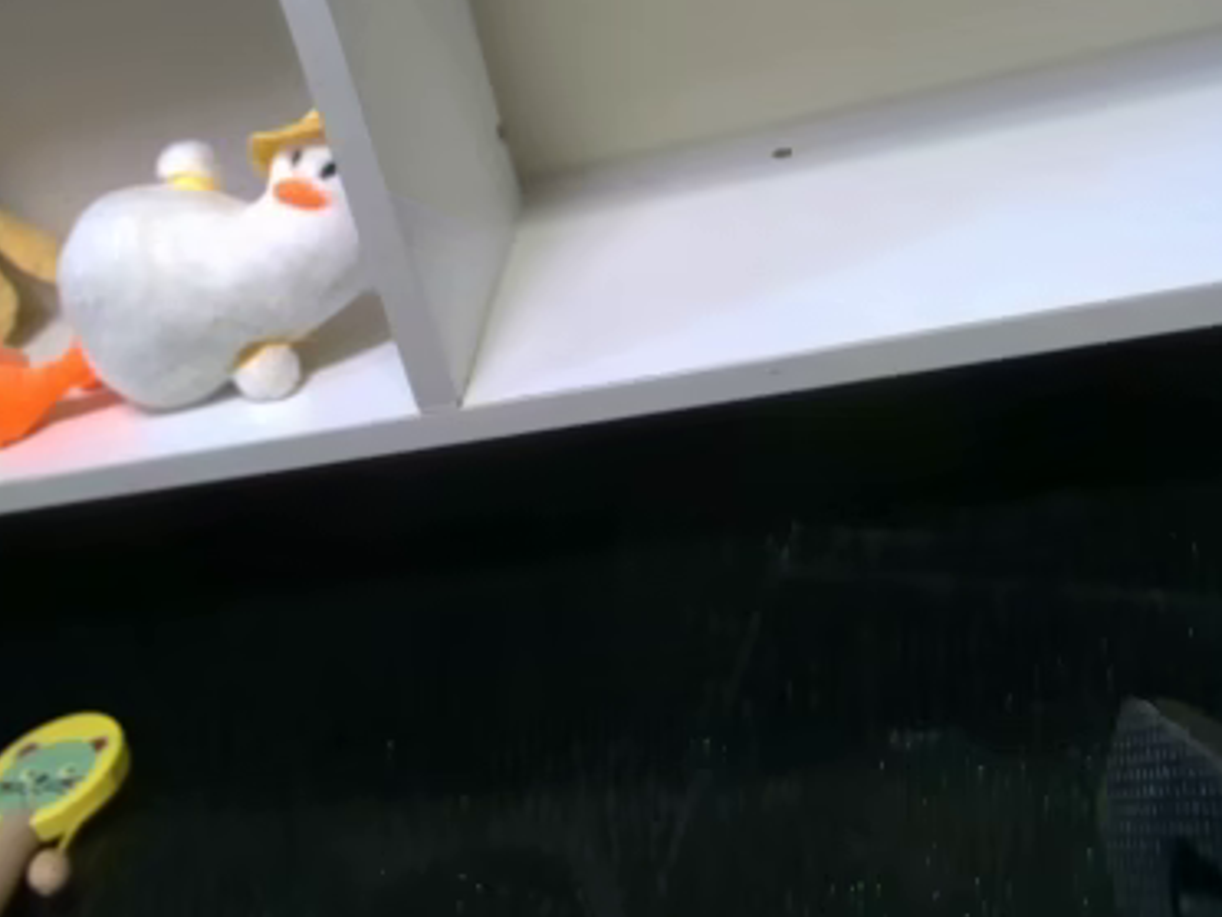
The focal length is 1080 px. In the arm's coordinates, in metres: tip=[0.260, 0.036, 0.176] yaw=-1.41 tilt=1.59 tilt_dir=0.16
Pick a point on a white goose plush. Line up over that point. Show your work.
White goose plush: at (198, 277)
Spot straight below the gripper: below the image
Gap right in the image ~ -0.105 m
Gap up in the image ~ 0.241 m
Image right, in the arm's axes = (cos(yaw), sin(yaw)) = (cos(-1.41), sin(-1.41)) = (0.160, -0.987)
Image up, in the arm's axes = (-sin(yaw), cos(yaw)) = (0.987, 0.160)
Move = gap right * image right + gap up * image up = -0.105 * (0.160, -0.987) + 0.241 * (0.987, 0.160) = (0.221, 0.142) m
New position = tip + move = (0.260, 0.036) + (0.221, 0.142) = (0.481, 0.178) m
Distance to move = sqrt(0.221**2 + 0.142**2) = 0.263 m
Lined up already (within 0.02 m)? 0.263 >= 0.02, so no
